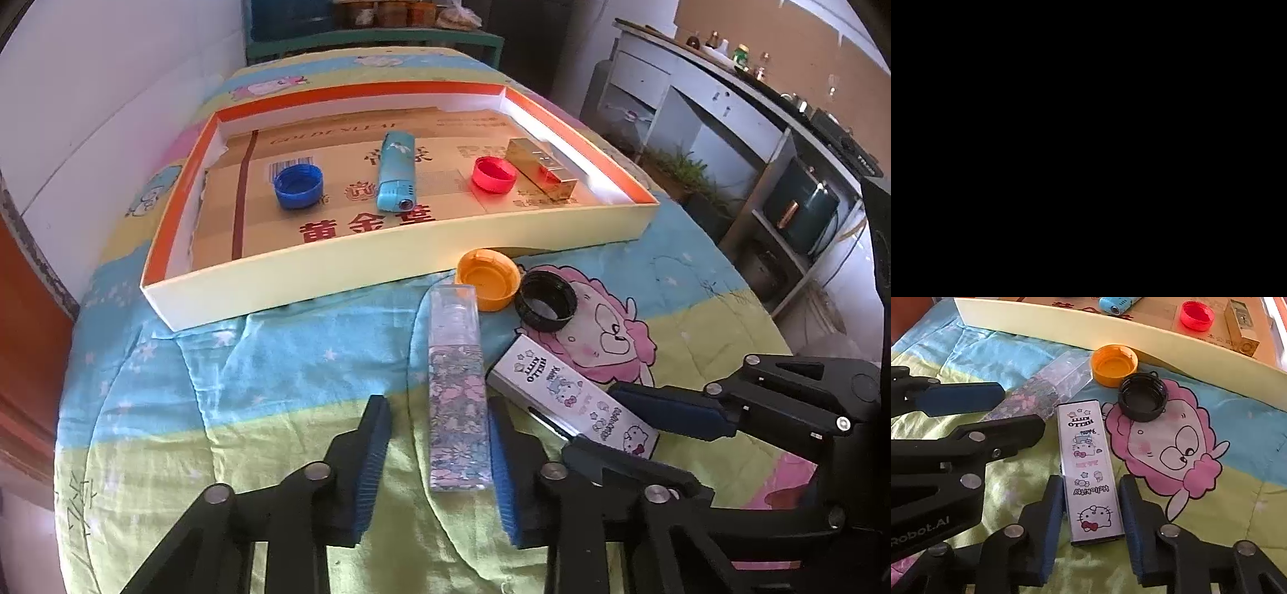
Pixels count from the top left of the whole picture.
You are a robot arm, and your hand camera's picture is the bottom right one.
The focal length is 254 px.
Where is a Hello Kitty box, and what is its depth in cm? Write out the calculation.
Pixel: (1089, 471)
Edges: (1062, 475), (1112, 467)
Size in the image = √((1112 − 1062)² + (475 − 467)²) = 51 px
Actual size ≈ 2.5 cm
Depth = focal length × actual size / size in the image = 254 × 2.5 / 51 = 12.5 cm
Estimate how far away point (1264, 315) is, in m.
0.217
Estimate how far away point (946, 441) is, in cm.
8.5
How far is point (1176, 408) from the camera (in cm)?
15.2
